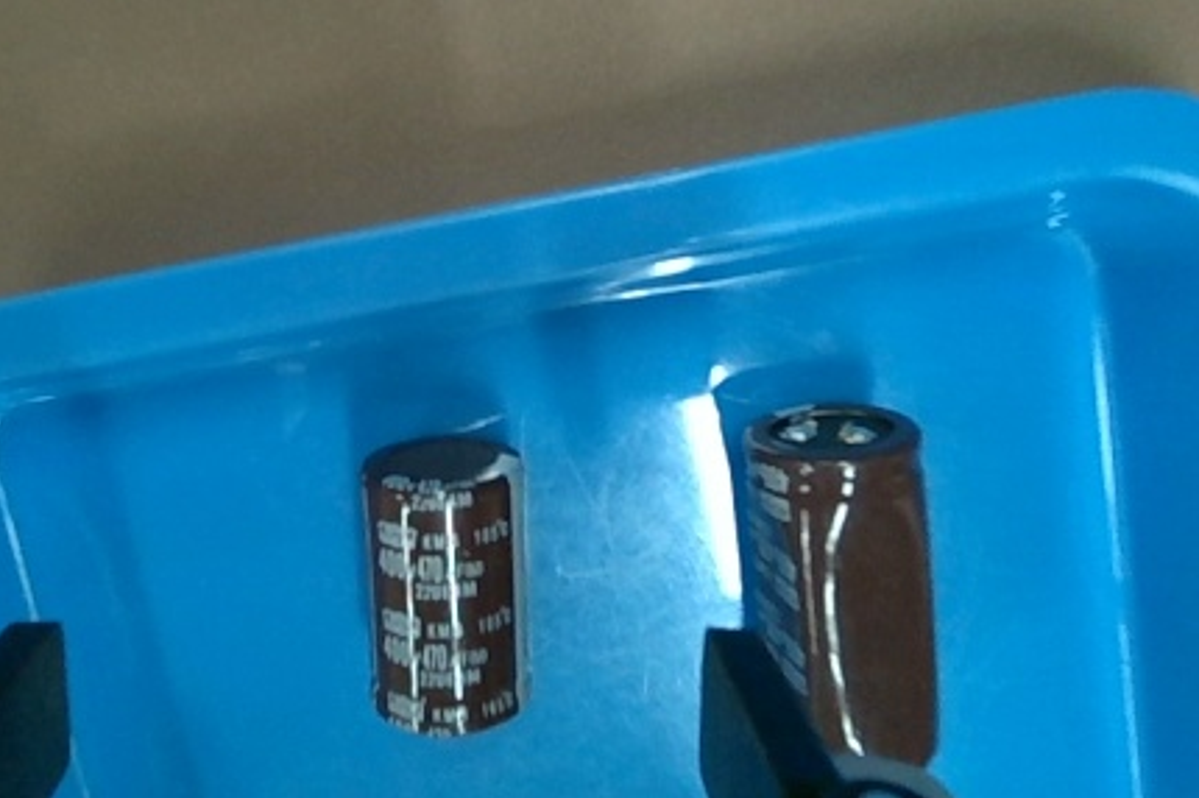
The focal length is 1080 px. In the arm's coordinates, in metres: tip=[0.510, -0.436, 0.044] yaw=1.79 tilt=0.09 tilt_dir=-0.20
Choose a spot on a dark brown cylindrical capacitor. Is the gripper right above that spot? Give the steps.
Dark brown cylindrical capacitor: at (837, 495)
Going straight down, the gripper lands at: (398, 609)
Gap right in the image ≈ 0.074 m
Gap up in the image ≈ 0.021 m
Image right, in the arm's axes = (cos(yaw), sin(yaw)) = (cos(1.79), sin(1.79)) = (-0.217, 0.976)
Image up, in the arm's axes = (-sin(yaw), cos(yaw)) = (-0.976, -0.217)
Move = gap right × image right + gap up × image up = 0.074 × (-0.217, 0.976) + 0.021 × (-0.976, -0.217) = (-0.037, 0.068) m
Target = tip + move = (0.510, -0.436) + (-0.037, 0.068) = (0.473, -0.368) m
Distance to move = √((-0.037)² + 0.068²) = 0.077 m
Lined up (within 0.02 m)? 0.077 ≥ 0.02, so no
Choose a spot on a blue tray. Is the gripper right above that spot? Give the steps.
Blue tray: at (1077, 280)
Going straight down, the gripper lands at: (398, 609)
Gap right in the image ≈ 0.125 m
Gap up in the image ≈ 0.053 m
Image right, in the arm's axes = (cos(yaw), sin(yaw)) = (cos(1.79), sin(1.79)) = (-0.217, 0.976)
Image up, in the arm's axes = (-sin(yaw), cos(yaw)) = (-0.976, -0.217)
Move = gap right × image right + gap up × image up = 0.125 × (-0.217, 0.976) + 0.053 × (-0.976, -0.217) = (-0.079, 0.110) m
Target = tip + move = (0.510, -0.436) + (-0.079, 0.110) = (0.431, -0.326) m
Distance to move = √((-0.079)² + 0.110²) = 0.135 m
Lined up (within 0.02 m)? 0.135 ≥ 0.02, so no
